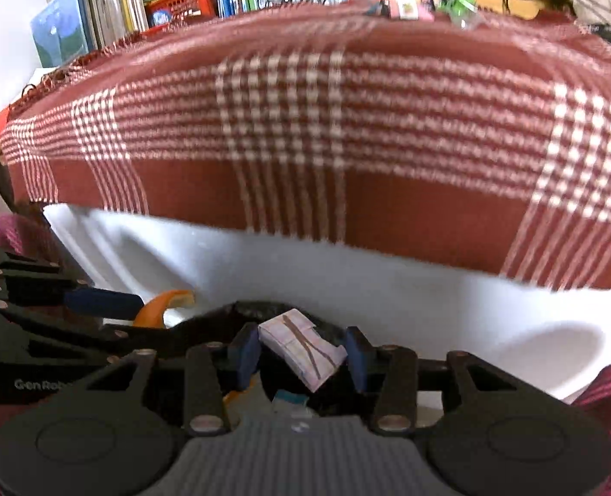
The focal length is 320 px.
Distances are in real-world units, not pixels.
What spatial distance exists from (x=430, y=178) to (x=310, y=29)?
17.7 centimetres

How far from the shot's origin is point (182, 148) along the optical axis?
23.7 cm

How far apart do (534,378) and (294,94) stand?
0.514 metres

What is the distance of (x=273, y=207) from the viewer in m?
0.249

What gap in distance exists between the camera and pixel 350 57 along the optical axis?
6.03 inches

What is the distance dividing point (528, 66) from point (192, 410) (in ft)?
0.705

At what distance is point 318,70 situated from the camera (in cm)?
16.1

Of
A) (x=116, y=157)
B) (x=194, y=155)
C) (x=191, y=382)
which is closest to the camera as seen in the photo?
(x=191, y=382)

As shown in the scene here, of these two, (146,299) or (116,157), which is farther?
(146,299)

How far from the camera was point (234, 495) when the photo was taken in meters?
0.037

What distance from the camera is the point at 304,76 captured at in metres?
0.166

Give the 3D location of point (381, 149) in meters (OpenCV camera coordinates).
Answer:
(0.044, -0.057, 0.177)

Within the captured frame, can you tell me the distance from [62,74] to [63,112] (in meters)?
0.289

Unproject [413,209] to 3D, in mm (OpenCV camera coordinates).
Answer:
(69, -25, 197)

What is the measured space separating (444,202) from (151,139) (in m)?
0.233

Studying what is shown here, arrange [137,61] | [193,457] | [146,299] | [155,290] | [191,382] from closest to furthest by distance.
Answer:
[193,457]
[191,382]
[137,61]
[155,290]
[146,299]

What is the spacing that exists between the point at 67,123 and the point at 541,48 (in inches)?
18.68

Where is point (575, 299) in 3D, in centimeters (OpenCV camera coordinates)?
(28.9, 5.2, 24.9)

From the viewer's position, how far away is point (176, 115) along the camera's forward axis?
215mm

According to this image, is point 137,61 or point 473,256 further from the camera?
point 137,61

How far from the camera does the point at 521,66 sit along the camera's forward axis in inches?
4.97

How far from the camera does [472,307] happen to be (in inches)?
12.75

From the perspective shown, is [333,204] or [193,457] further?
[333,204]
